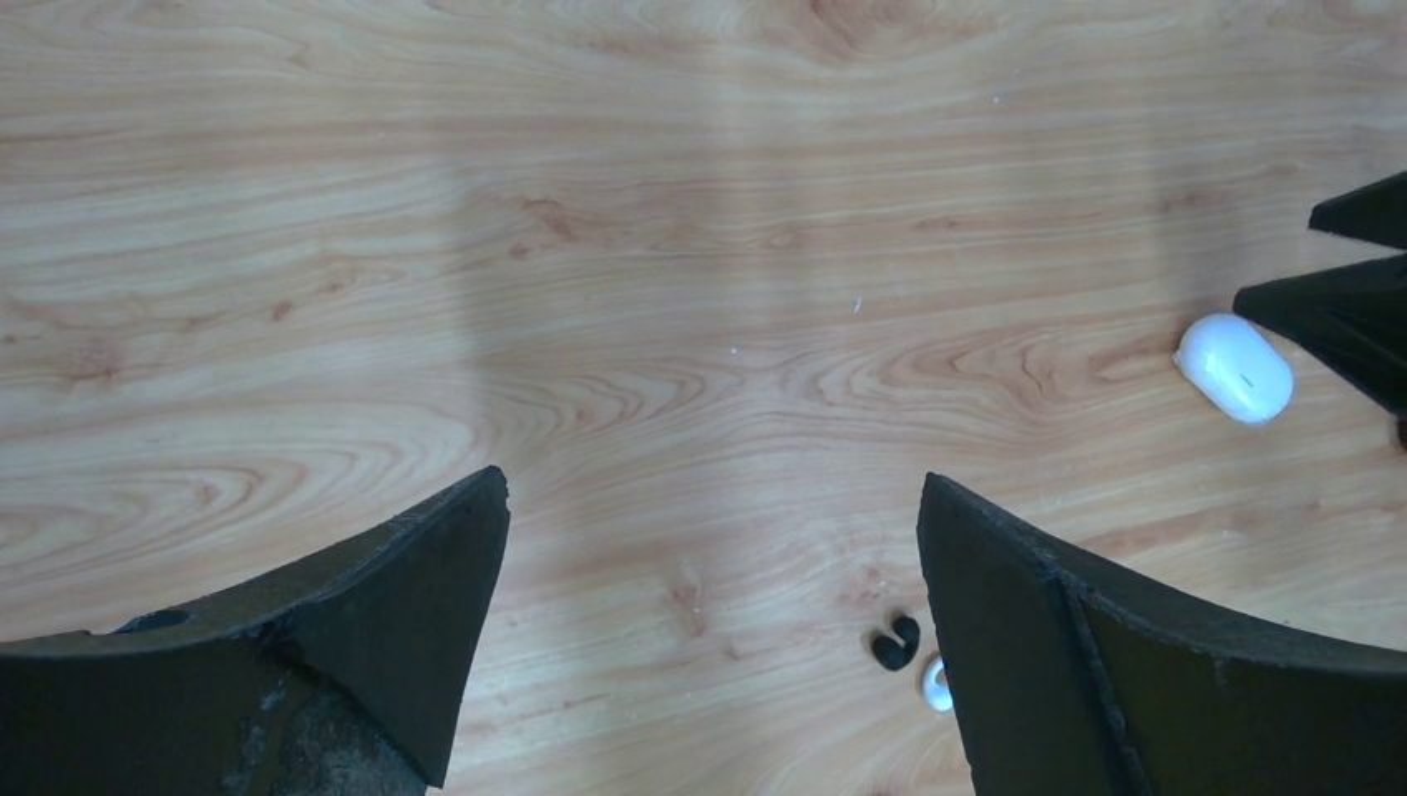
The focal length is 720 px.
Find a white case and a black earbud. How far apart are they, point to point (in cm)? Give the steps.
White case: at (1235, 367), depth ~ 36.4 cm
Black earbud: at (898, 640), depth ~ 35.2 cm
Gap across the image ~ 22.3 cm
Depth gap = 36.4 - 35.2 = 1.2 cm
Total distance = sqrt(gap across the image**2 + depth gap**2) = sqrt(22.3**2 + 1.2**2) = 22.3 cm
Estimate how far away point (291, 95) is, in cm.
28.2
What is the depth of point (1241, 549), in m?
0.40
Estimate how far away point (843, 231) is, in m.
0.34
